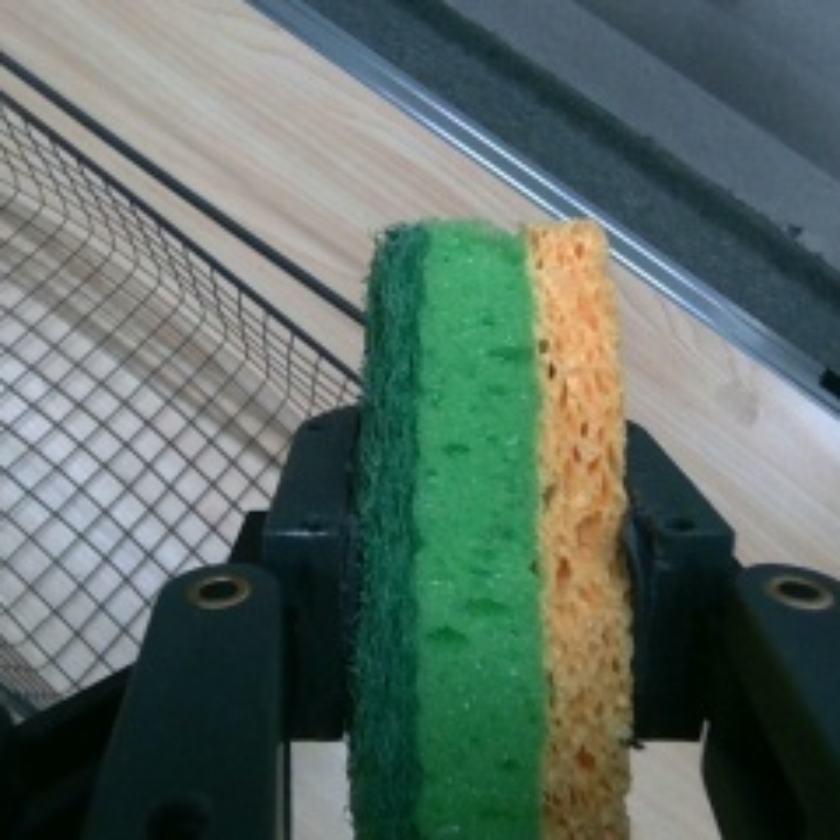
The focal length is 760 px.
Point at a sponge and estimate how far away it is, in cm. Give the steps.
Location: (491, 617)
Opposite edges: (362, 528), (621, 528)
Size in pixels = 621 - 362 = 259 px
Real size ≈ 2.7 cm
Distance from the camera = focal length × real size / size in pixels = 760 × 2.7 / 259 = 7.9 cm
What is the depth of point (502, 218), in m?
0.412
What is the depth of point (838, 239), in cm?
134.8
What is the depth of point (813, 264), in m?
1.313
